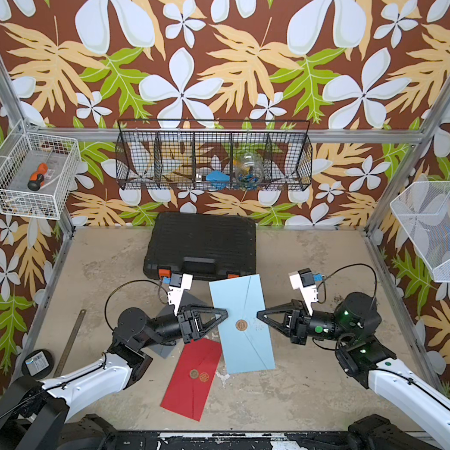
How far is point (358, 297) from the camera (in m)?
0.602
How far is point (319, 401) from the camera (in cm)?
83.7
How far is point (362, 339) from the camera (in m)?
0.626
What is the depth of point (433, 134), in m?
0.939
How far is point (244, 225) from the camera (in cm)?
114.9
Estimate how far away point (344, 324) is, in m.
0.612
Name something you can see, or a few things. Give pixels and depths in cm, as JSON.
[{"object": "clear jar in basket", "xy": [249, 176], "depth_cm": 97.5}, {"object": "blue object in basket", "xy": [219, 179], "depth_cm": 96.1}, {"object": "black wire basket", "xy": [210, 154], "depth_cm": 99.3}, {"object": "black round tape measure", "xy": [37, 364], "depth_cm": 87.5}, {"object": "white wire basket", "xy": [59, 154], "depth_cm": 96.3}, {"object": "orange black screwdriver", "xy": [35, 179], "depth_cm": 81.1}]
